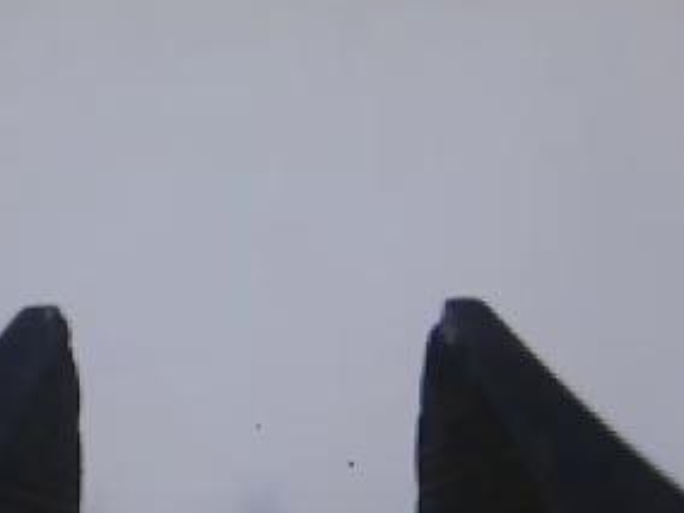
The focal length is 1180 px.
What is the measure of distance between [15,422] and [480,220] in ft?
1.012

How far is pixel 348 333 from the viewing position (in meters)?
0.369

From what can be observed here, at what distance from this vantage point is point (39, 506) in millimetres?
99

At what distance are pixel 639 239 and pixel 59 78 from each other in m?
0.207

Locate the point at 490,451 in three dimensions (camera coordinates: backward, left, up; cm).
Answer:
(-9.7, -1.2, -1.5)

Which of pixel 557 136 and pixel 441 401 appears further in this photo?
pixel 557 136

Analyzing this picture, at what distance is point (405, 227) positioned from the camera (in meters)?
0.389

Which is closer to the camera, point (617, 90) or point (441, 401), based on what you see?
point (441, 401)

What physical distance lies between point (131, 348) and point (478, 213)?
120 millimetres

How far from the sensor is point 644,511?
85 mm

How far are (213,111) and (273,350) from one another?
0.095 metres

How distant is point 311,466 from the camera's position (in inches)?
13.68

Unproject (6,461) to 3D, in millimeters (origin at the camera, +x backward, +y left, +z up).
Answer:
(-89, 25, -15)

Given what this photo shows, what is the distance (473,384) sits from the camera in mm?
102

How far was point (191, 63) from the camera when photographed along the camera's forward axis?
42.3 centimetres

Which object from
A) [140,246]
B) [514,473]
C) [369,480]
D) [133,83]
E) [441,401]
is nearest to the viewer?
[514,473]

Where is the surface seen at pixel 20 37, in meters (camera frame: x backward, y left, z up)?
(-0.428, 0.120, 0.081)

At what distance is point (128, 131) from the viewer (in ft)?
1.335

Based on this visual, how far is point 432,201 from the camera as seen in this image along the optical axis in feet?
1.297

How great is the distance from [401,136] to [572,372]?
9.9 cm

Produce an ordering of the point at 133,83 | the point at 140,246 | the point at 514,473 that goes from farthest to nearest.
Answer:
the point at 133,83 > the point at 140,246 > the point at 514,473

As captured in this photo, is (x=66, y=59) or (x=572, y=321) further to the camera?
(x=66, y=59)

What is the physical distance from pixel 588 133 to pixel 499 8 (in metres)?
0.064
